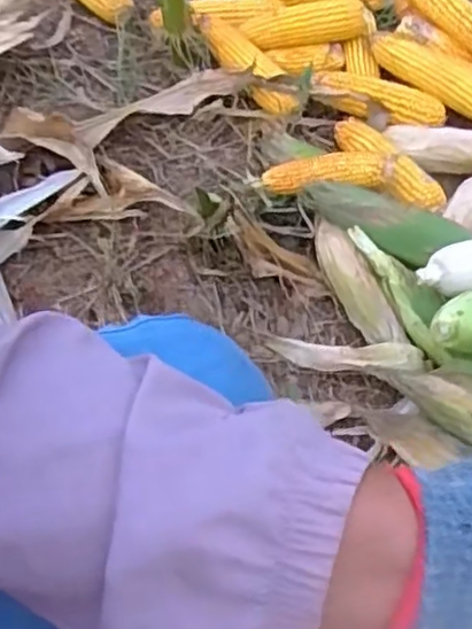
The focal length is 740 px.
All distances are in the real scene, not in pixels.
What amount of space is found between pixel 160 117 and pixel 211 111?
0.243 feet

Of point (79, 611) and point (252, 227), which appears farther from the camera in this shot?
point (252, 227)

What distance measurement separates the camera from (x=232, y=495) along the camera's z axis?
0.250 meters

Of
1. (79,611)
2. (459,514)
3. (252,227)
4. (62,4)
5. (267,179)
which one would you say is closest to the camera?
(459,514)

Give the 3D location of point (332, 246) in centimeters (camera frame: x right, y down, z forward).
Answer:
(12.4, -8.6, 92.5)

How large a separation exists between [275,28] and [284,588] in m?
1.022

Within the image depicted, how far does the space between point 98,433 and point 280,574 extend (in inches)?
3.27

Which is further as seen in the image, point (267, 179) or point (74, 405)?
point (267, 179)

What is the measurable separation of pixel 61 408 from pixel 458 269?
62.6cm

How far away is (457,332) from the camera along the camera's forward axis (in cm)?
74.0

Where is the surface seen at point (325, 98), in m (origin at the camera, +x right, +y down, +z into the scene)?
(0.132, -0.314, 1.062)

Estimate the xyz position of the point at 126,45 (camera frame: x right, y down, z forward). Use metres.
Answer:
(-0.165, -0.420, 1.183)

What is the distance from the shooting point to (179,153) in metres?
1.069

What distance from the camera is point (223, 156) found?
1078 millimetres

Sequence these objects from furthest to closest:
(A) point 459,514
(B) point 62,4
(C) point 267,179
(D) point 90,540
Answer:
1. (B) point 62,4
2. (C) point 267,179
3. (D) point 90,540
4. (A) point 459,514

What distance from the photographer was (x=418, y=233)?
34.58 inches

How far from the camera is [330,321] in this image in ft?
3.074

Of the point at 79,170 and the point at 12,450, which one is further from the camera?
the point at 79,170

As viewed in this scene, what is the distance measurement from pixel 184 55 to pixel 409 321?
1.693 feet

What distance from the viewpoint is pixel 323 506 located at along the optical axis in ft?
0.815

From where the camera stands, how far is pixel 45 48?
114.3 centimetres

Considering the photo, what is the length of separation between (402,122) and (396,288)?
31.9cm

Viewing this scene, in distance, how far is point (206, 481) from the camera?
25.6 centimetres
